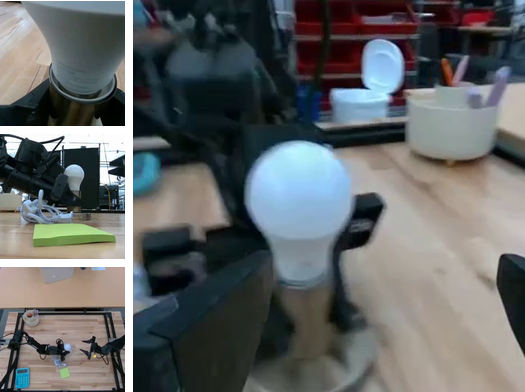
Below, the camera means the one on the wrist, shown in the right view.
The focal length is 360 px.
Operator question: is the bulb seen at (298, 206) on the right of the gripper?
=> No
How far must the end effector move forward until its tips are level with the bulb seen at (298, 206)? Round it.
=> 7 centimeters in the pointing direction.
